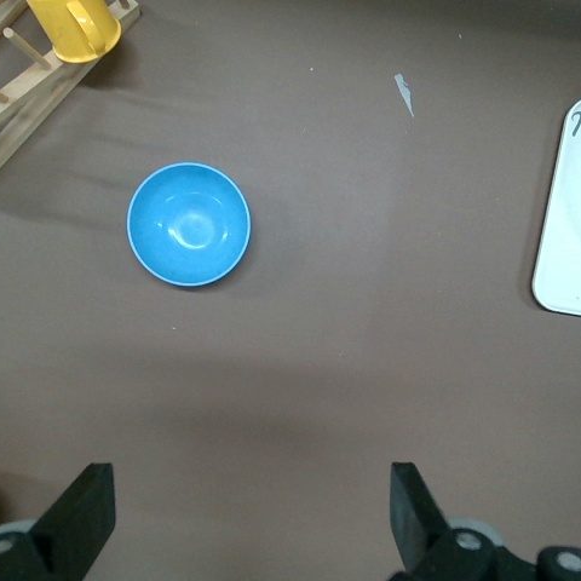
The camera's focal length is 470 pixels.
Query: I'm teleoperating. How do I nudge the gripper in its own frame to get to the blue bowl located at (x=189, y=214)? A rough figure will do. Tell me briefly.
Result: Estimate: 102mm left, 123mm up and 401mm forward.
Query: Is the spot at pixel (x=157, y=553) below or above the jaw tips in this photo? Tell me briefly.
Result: In the photo, the spot at pixel (x=157, y=553) is below the jaw tips.
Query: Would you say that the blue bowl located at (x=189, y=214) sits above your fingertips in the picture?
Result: Yes.
